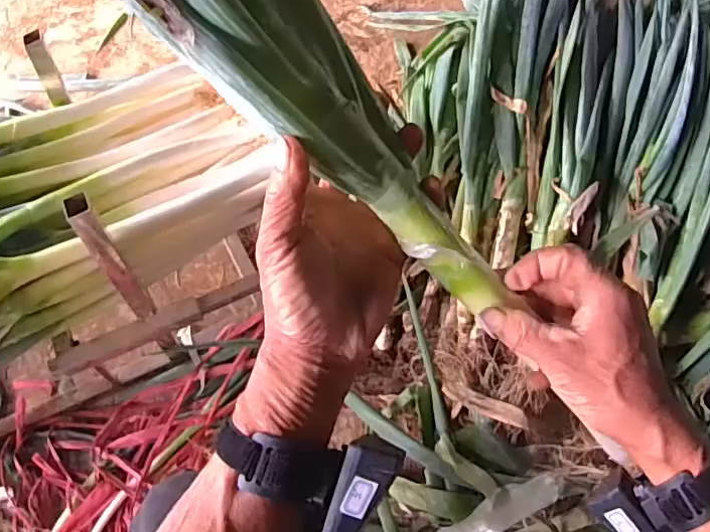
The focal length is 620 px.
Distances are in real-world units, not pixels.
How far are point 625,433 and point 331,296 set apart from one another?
0.605ft

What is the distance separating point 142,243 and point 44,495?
45.7 centimetres

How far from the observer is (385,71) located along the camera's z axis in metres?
1.205

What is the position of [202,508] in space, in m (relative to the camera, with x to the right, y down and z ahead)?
(-0.085, 0.141, 0.328)

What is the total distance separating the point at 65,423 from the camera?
84.8 centimetres

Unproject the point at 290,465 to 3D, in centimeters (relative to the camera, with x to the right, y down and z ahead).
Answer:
(-3.5, 11.1, 32.9)

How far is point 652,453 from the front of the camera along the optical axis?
1.003 ft

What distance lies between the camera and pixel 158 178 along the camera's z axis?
685 millimetres

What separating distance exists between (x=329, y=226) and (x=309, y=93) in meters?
0.084

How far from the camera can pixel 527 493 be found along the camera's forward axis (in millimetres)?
715

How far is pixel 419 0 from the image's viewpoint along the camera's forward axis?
4.209 feet

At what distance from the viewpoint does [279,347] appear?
1.131 feet

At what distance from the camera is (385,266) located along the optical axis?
0.375 meters

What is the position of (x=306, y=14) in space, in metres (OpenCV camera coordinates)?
(-0.029, -0.148, 0.343)

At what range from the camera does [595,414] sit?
32.2 cm
